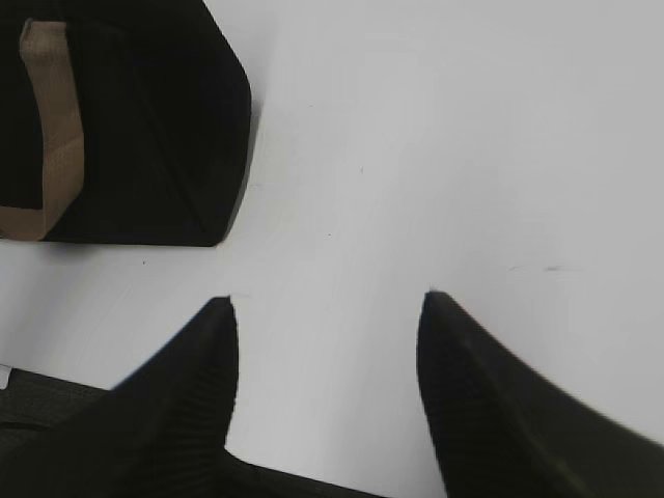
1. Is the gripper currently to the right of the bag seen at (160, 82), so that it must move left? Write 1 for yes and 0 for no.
1
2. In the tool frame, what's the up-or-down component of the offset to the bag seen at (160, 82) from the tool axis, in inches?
Up 1.0 in.
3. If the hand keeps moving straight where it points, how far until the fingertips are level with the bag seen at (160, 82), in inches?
8.9 in.
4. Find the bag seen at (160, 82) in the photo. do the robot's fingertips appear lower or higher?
Lower.
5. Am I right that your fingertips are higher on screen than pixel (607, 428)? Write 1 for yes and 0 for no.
1.
